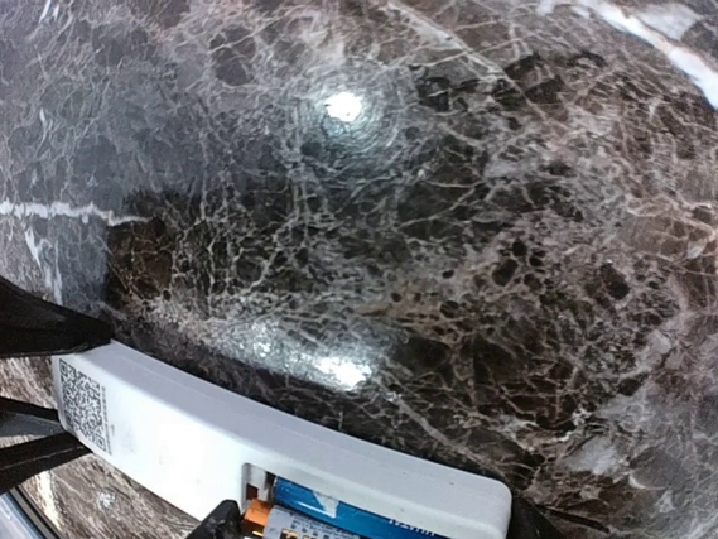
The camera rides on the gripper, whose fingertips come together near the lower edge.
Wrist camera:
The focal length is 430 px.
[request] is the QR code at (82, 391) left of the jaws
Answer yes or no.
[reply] yes
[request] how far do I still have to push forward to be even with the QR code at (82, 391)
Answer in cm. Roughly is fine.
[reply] 3 cm
